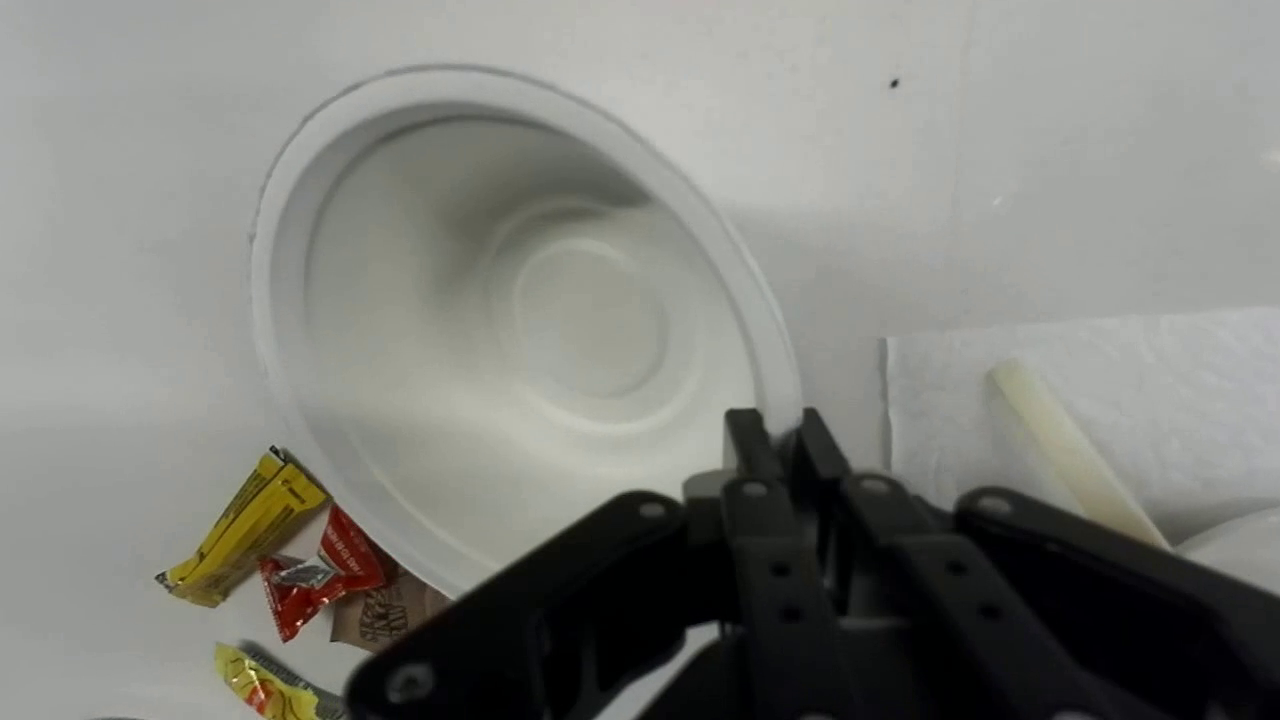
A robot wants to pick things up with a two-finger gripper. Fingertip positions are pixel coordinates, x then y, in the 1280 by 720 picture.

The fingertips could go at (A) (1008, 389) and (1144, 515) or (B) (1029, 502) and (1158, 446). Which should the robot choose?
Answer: B

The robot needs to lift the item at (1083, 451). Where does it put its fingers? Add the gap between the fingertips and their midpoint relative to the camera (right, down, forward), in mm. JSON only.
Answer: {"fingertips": [[1004, 466], [1116, 404]], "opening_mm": 33, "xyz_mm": [115, 20, 203]}

